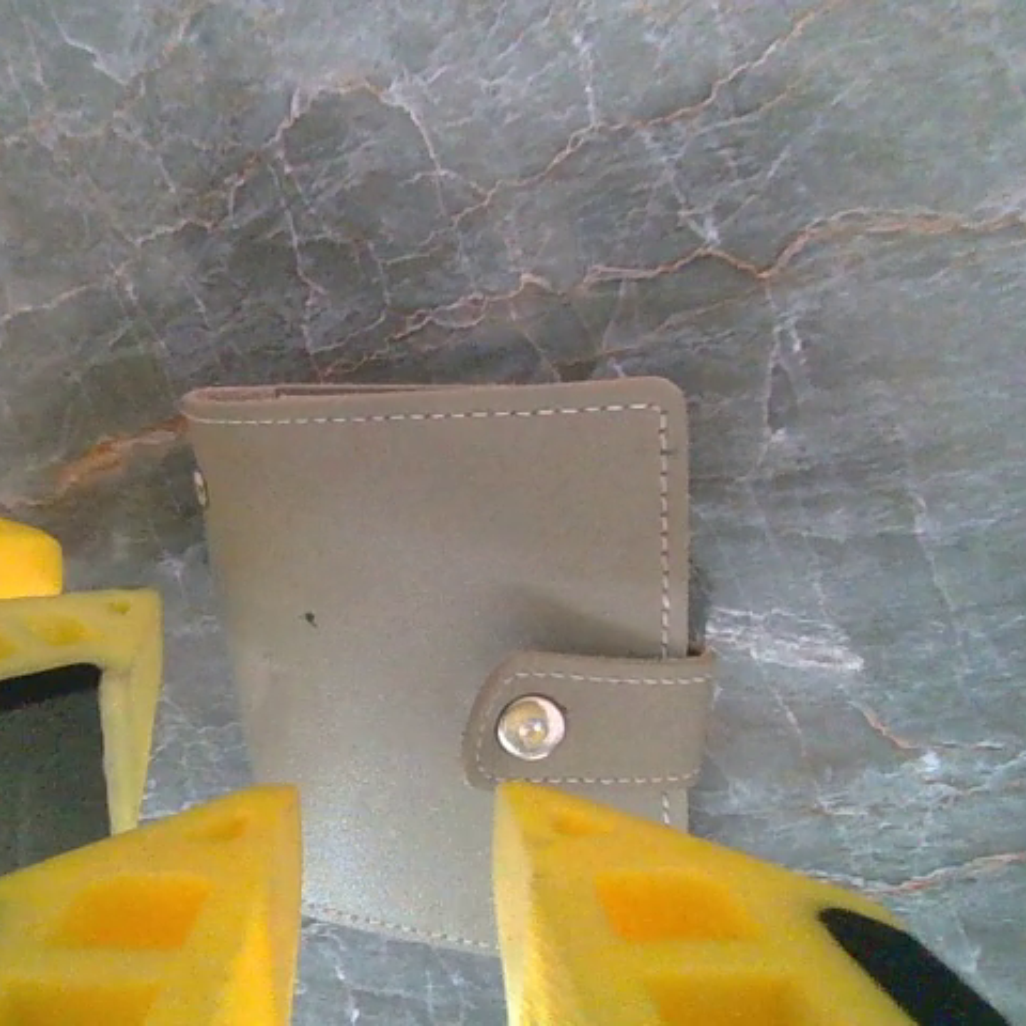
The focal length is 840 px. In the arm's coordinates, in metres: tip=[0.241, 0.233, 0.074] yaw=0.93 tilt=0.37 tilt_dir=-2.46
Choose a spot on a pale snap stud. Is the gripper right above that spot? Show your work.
Pale snap stud: at (529, 729)
Spot straight below the gripper: (486, 654)
Gap right in the picture ≈ 0.008 m
Gap up in the picture ≈ -0.009 m
Picture right, in the arm's axes = (cos(yaw), sin(yaw)) = (cos(0.93), sin(0.93)) = (0.598, 0.802)
Picture up, in the arm's axes = (-sin(yaw), cos(yaw)) = (-0.802, 0.598)
Move = gap right * picture right + gap up * picture up = 0.008 * (0.598, 0.802) + (-0.009) * (-0.802, 0.598) = (0.012, 0.001) m
Target = tip + move = (0.241, 0.233) + (0.012, 0.001) = (0.253, 0.234) m
Distance to move = sqrt(0.012^2 + 0.001^2) = 0.012 m
Lined up (within 0.02 m)? 0.012 < 0.02, so yes
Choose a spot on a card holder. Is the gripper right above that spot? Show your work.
Card holder: at (430, 578)
Spot straight below the gripper: (486, 654)
Gap right in the picture ≈ -0.010 m
Gap up in the picture ≈ 0.010 m
Picture right, in the arm's axes = (cos(yaw), sin(yaw)) = (cos(0.93), sin(0.93)) = (0.598, 0.802)
Picture up, in the arm's axes = (-sin(yaw), cos(yaw)) = (-0.802, 0.598)
Move = gap right * picture right + gap up * picture up = -0.010 * (0.598, 0.802) + 0.010 * (-0.802, 0.598) = (-0.014, -0.002) m
Target = tip + move = (0.241, 0.233) + (-0.014, -0.002) = (0.227, 0.231) m
Distance to move = sqrt((-0.014)^2 + (-0.002)^2) = 0.014 m
Lined up (within 0.02 m)? 0.014 < 0.02, so yes
